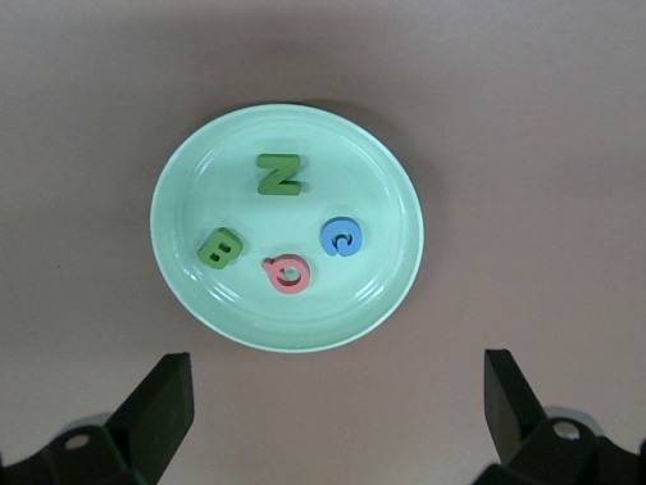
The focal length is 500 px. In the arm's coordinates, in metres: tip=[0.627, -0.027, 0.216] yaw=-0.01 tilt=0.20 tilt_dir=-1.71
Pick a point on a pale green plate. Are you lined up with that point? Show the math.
Pale green plate: pixel (351, 177)
Spot straight below the gripper: (360, 169)
Gap right in the image ≈ -0.007 m
Gap up in the image ≈ -0.006 m
Image right, in the arm's axes = (cos(yaw), sin(yaw)) = (cos(-0.01), sin(-0.01)) = (1.000, -0.010)
Image up, in the arm's axes = (-sin(yaw), cos(yaw)) = (0.010, 1.000)
Move = gap right · image right + gap up · image up = -0.007 · (1.000, -0.010) + (-0.006) · (0.010, 1.000) = (-0.007, -0.006) m
Target = tip + move = (0.627, -0.027) + (-0.007, -0.006) = (0.620, -0.033) m
Length of the move = √((-0.007)² + (-0.006)²) = 0.009 m
Lined up (within 0.02 m)? 0.009 < 0.02, so yes
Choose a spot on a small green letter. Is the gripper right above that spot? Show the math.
Small green letter: pixel (274, 184)
Spot straight below the gripper: (360, 169)
Gap right in the image ≈ -0.063 m
Gap up in the image ≈ -0.009 m
Image right, in the arm's axes = (cos(yaw), sin(yaw)) = (cos(-0.01), sin(-0.01)) = (1.000, -0.010)
Image up, in the arm's axes = (-sin(yaw), cos(yaw)) = (0.010, 1.000)
Move = gap right · image right + gap up · image up = -0.063 · (1.000, -0.010) + (-0.009) · (0.010, 1.000) = (-0.063, -0.008) m
Target = tip + move = (0.627, -0.027) + (-0.063, -0.008) = (0.564, -0.035) m
Length of the move = √((-0.063)² + (-0.008)²) = 0.064 m
Lined up (within 0.02 m)? 0.064 ≥ 0.02, so no
